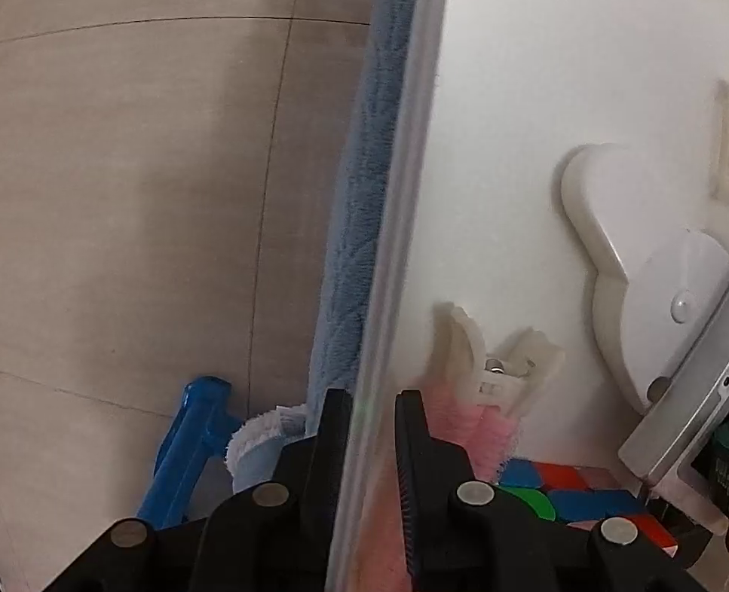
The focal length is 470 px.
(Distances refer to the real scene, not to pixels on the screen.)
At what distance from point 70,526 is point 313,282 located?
1076 millimetres

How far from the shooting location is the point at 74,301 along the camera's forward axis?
933mm

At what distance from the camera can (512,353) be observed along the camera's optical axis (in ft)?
0.515

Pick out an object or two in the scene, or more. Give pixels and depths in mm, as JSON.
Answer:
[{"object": "white plastic bin", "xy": [634, 32], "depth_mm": 126}]

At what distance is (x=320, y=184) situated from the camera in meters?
0.900

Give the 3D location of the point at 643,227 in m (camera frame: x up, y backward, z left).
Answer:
(0.023, -0.138, -0.096)

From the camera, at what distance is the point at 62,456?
101.5 centimetres

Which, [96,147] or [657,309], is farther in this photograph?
[96,147]

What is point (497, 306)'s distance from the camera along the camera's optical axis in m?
0.153

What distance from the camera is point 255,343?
959 mm

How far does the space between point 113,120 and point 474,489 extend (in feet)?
3.461

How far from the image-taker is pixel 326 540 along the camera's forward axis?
2.88 inches

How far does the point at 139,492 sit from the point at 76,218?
704mm

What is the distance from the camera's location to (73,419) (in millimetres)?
991

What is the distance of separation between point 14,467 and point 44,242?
71.4cm

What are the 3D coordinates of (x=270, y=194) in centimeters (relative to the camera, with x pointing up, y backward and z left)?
(20.2, -90.1, 18.9)

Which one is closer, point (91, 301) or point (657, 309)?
point (657, 309)

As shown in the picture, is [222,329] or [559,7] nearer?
[559,7]
